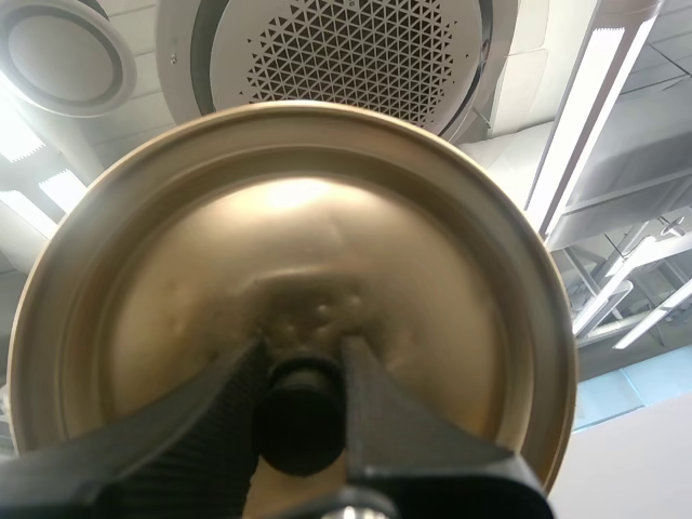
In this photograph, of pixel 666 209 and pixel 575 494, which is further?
pixel 666 209

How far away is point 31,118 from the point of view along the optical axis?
1023mm

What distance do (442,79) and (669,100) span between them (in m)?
1.988

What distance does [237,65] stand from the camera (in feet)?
3.143

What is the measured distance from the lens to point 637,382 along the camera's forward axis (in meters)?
5.177

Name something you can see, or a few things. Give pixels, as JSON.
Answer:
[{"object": "lid", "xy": [325, 216]}]

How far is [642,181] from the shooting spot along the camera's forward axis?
8.053 ft

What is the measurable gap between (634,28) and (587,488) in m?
1.409

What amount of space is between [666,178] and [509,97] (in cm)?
145.4

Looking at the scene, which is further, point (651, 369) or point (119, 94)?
point (651, 369)

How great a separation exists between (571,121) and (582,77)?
197 mm

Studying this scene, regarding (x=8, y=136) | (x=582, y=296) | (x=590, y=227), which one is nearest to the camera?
(x=8, y=136)

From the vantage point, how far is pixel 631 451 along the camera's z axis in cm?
51.8

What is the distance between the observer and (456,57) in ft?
3.613

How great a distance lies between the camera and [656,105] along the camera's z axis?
232.4cm

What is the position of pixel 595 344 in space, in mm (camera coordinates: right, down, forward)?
(3210, 1143, 5549)

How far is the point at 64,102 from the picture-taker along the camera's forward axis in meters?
1.022

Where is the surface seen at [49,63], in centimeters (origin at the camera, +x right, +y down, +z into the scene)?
(-69.6, -44.7, 95.1)
